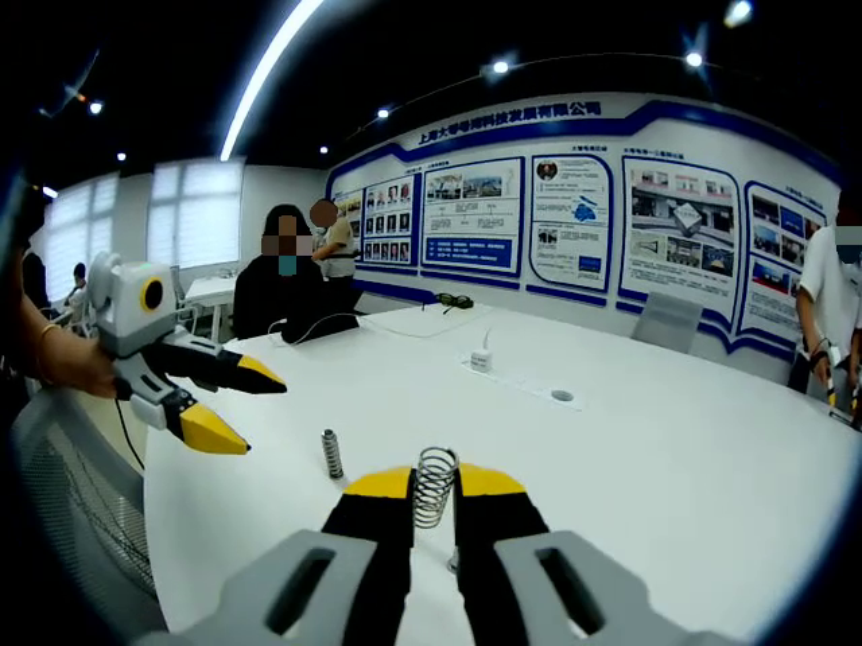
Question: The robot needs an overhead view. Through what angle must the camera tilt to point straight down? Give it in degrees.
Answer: 76°

